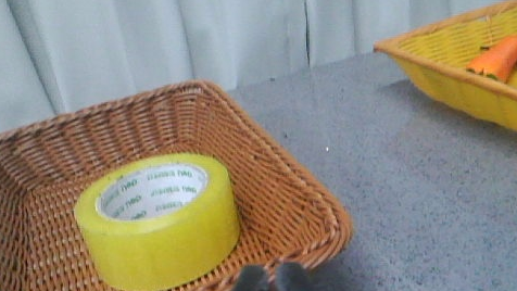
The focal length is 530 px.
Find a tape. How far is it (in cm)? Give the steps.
Pixel: (159, 222)
Opposite edges: (88, 249), (232, 195)
Apparent size = √((232 − 88)² + (249 − 195)²) = 154 px
Real size ≈ 10.5 cm
Distance = focal length × real size ÷ apparent size = 530 × 10.5 ÷ 154 = 36.1 cm
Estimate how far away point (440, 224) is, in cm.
40.9
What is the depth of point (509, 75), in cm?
60.8
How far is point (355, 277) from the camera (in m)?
0.371
